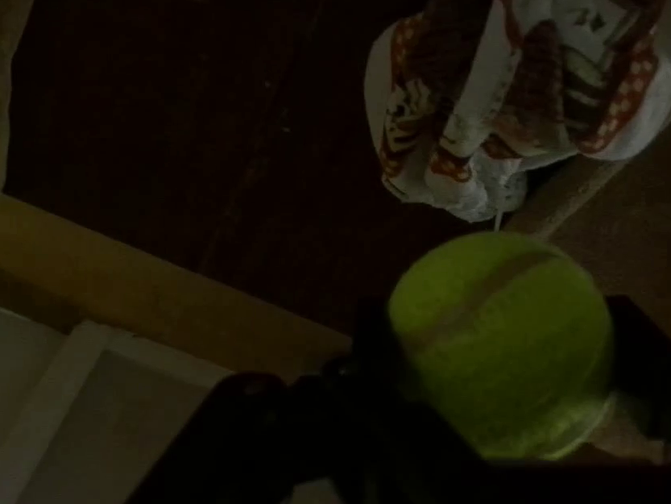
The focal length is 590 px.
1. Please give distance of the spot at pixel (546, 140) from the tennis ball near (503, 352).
23.7 centimeters
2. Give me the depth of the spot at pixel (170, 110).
48.5 centimeters
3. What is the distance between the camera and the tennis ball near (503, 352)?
13.3 centimeters
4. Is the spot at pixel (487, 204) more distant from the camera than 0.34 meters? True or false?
True
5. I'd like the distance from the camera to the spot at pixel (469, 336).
13.6 centimeters
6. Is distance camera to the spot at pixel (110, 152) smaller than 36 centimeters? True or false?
False
